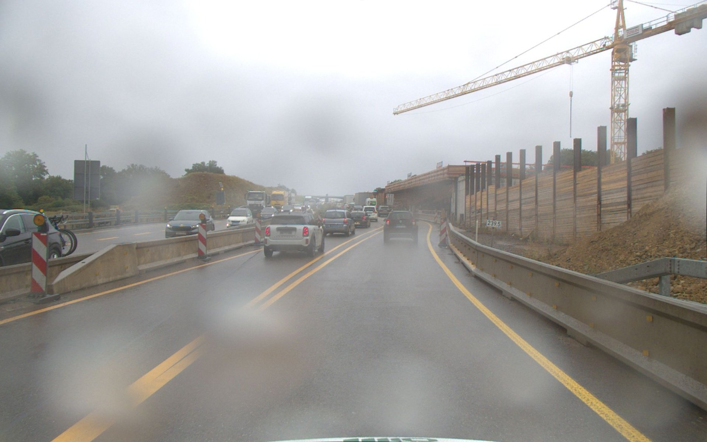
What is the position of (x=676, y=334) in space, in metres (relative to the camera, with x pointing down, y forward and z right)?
(1.05, 5.57, 2.97)

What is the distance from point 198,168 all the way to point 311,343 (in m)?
13.8

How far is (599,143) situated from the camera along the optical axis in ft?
106

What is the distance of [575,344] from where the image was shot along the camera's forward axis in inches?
295

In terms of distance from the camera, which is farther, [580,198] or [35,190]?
[580,198]

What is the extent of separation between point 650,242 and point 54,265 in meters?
13.8

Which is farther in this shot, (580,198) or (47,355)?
(580,198)

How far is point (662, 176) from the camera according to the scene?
2650 cm

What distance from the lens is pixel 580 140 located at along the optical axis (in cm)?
3537

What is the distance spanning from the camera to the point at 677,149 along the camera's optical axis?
83.4 ft

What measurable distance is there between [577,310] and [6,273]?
9339mm

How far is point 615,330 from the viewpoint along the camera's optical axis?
6.91 meters

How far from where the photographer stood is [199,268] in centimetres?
1976

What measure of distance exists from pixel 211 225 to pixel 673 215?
13.9 m

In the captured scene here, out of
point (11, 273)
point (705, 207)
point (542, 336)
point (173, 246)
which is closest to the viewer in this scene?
point (542, 336)

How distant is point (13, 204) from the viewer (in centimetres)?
1043

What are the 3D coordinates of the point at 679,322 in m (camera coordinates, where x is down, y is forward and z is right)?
(0.96, 5.69, 3.06)

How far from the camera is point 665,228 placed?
49.6ft

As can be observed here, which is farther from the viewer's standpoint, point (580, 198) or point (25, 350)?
point (580, 198)

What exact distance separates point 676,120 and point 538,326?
21.2 meters

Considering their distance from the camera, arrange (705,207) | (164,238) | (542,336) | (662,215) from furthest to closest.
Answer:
(164,238), (662,215), (705,207), (542,336)

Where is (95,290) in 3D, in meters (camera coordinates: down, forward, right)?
(1.27, 10.91, -4.84)

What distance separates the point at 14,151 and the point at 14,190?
65 cm
